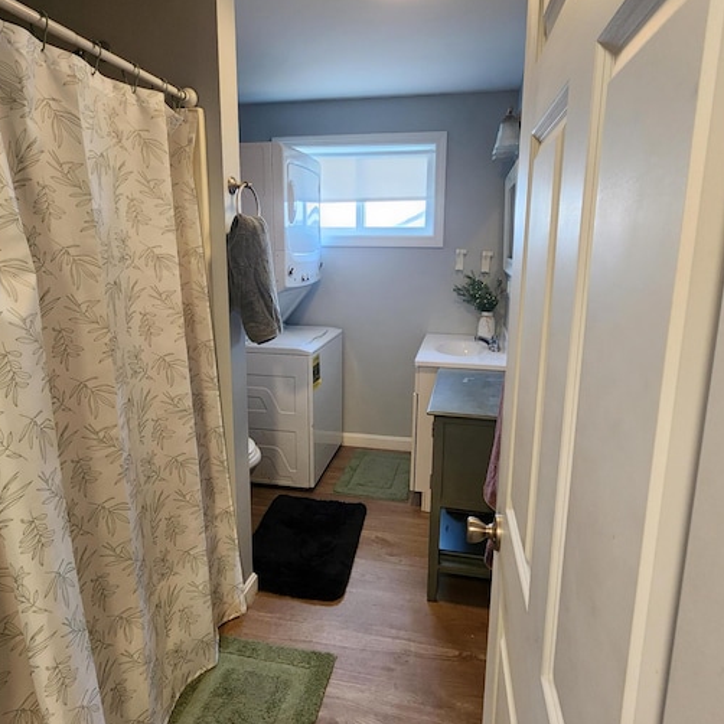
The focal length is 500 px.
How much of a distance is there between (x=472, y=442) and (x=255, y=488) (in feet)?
5.15

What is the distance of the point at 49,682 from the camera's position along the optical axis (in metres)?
0.95

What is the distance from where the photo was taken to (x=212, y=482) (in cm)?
175

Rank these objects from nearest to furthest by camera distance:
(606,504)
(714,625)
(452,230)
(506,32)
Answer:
(714,625), (606,504), (506,32), (452,230)

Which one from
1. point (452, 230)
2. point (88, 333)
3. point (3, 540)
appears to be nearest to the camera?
point (3, 540)

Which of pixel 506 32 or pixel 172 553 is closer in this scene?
pixel 172 553

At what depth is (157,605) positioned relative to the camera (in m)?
1.55

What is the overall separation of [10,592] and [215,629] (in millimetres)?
969

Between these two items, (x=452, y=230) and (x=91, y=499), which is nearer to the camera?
(x=91, y=499)

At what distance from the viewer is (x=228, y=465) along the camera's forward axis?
1.83 meters

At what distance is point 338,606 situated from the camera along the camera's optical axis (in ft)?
6.69

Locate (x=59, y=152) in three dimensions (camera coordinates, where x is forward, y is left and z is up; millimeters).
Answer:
(1074, 657, 458)

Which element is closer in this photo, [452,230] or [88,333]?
[88,333]

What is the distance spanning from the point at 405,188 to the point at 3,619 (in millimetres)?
3027

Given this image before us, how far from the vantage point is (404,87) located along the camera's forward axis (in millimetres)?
2862

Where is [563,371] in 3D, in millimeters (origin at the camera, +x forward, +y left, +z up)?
(552, -225, -9)

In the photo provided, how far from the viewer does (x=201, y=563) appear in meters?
1.59

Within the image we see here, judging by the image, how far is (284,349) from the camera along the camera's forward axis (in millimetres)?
2793

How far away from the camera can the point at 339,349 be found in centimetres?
339

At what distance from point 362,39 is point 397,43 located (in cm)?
17

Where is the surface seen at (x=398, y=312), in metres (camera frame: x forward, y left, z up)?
(3.37, -0.25, 0.35)

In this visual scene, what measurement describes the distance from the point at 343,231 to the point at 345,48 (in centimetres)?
126

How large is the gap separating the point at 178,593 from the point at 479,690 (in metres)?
1.03
